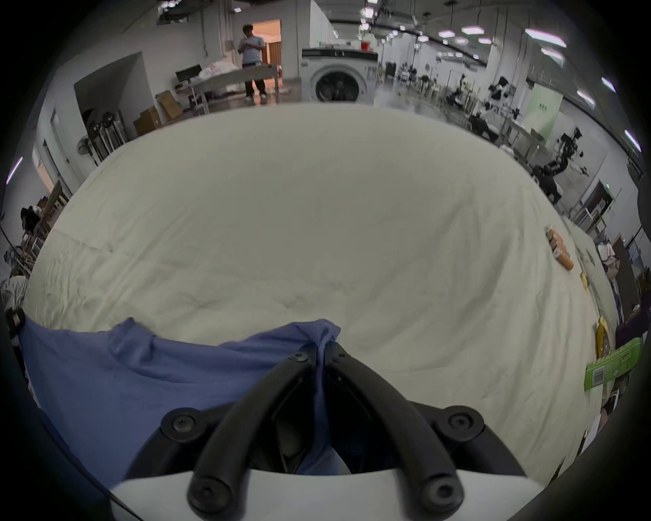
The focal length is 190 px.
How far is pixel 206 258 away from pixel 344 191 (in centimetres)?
16.3

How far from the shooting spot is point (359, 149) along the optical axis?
27.2cm

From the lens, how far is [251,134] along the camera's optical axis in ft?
1.03

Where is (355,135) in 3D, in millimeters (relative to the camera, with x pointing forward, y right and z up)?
(307, 56, 233)

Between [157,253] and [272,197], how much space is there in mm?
149

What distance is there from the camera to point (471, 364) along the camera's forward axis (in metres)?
0.13

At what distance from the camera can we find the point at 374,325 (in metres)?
0.15

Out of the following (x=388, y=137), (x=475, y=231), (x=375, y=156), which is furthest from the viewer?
(x=388, y=137)

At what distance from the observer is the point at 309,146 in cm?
27.5

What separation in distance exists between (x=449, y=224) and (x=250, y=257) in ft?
0.71

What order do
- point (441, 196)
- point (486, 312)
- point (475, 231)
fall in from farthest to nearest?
point (441, 196) → point (475, 231) → point (486, 312)

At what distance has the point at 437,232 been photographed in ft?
0.60

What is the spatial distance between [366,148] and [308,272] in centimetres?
24.0

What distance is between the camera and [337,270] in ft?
0.53

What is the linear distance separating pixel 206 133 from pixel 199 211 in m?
0.33

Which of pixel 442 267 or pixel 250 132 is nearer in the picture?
pixel 442 267

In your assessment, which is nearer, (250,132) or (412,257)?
(412,257)

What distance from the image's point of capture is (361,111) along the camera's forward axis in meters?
0.42

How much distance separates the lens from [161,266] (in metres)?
0.16

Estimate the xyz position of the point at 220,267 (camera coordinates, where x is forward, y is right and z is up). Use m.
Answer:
(0.156, -0.094, -0.006)

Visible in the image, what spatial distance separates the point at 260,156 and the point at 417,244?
252 millimetres

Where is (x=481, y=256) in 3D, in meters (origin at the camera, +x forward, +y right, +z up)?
(0.170, 0.175, 0.004)
